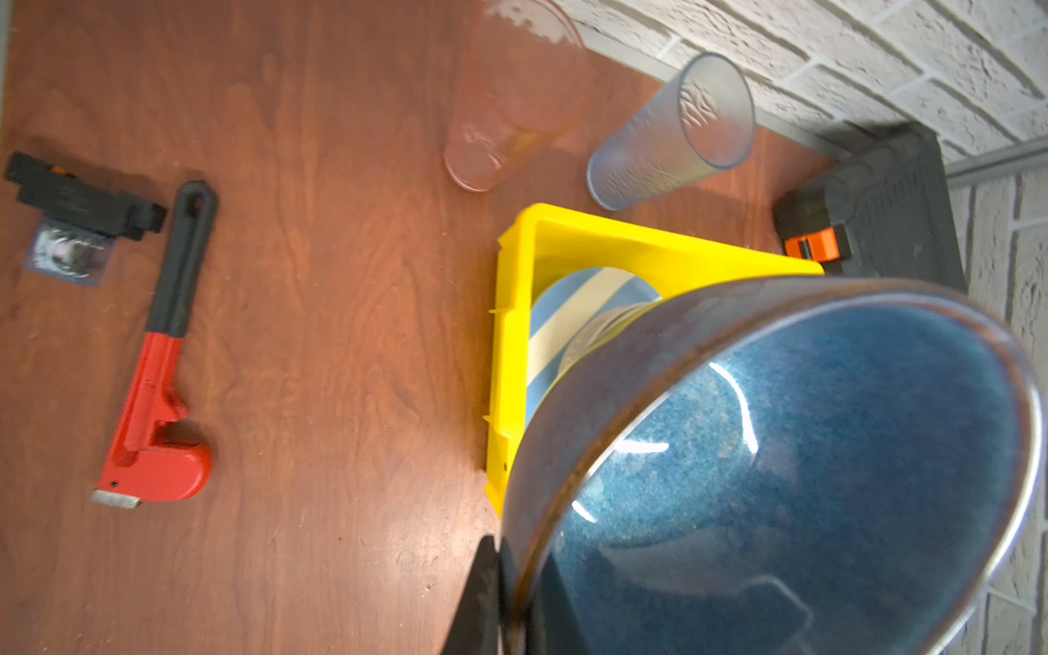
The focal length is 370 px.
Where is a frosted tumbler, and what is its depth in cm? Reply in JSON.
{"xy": [685, 137], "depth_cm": 27.8}
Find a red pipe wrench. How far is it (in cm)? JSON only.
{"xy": [154, 469], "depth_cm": 26.1}
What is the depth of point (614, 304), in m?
0.370
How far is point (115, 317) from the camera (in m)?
0.267
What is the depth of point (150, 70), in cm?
27.2
